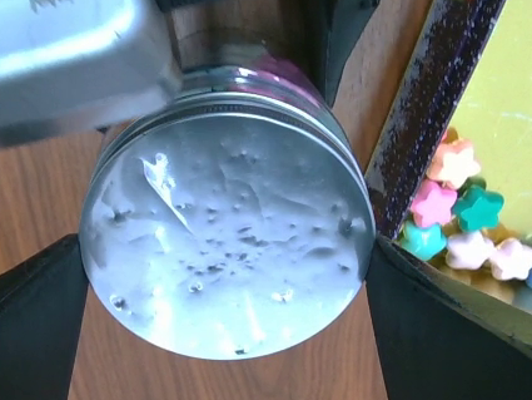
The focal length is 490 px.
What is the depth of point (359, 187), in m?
0.131
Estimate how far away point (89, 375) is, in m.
0.310
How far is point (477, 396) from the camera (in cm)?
7.9
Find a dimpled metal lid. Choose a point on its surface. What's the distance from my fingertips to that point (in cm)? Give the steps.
Where the fingertips would meet: at (226, 246), depth ≈ 14.9 cm
Dimpled metal lid: at (228, 228), depth ≈ 13.6 cm
Ahead = object depth − fingertip depth = 13.6 − 14.9 = -1.3 cm
Right of the fingertips ≈ 0.1 cm
Down from the fingertips ≈ -0.6 cm
Total distance = √(ahead² + right² + down²) = √((-1.3)² + 0.1² + (-0.6)²) = 1.4 cm
